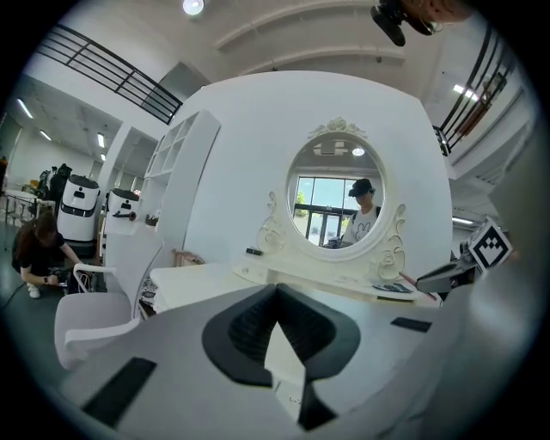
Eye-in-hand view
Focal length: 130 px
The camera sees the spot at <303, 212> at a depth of 60.1 cm.
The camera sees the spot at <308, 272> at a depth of 45.3 cm.
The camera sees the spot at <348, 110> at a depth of 55.5 cm.
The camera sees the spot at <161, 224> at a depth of 75.1 cm.
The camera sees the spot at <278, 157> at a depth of 68.6 cm.
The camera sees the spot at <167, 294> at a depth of 25.1 cm.
